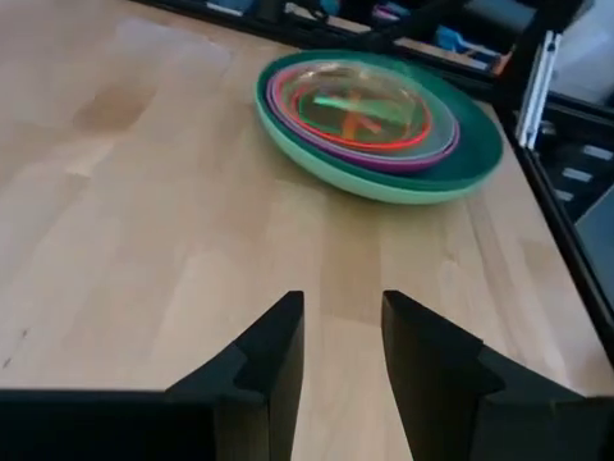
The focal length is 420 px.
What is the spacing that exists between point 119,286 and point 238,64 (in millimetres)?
353

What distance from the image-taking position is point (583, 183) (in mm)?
692

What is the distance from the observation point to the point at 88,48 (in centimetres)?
45.6

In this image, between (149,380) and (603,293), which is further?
(603,293)

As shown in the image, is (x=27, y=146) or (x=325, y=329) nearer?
(x=325, y=329)

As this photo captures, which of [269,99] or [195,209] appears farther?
[269,99]

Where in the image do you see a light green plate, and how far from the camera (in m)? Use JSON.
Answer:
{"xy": [337, 173], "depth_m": 0.341}

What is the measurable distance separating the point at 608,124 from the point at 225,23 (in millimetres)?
587

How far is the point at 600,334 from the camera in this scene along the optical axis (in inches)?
13.44

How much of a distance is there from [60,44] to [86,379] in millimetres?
397

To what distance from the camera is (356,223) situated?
35.7 centimetres

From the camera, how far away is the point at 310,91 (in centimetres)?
42.7

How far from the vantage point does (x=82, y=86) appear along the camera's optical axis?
402mm

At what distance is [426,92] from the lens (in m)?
0.457

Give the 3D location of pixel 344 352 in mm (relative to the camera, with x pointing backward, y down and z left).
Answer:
(-266, 79, -24)

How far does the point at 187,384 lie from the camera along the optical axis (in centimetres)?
5.9

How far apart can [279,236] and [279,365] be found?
0.261 m

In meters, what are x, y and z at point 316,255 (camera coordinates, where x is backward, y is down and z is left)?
(-0.319, 0.019, -0.007)
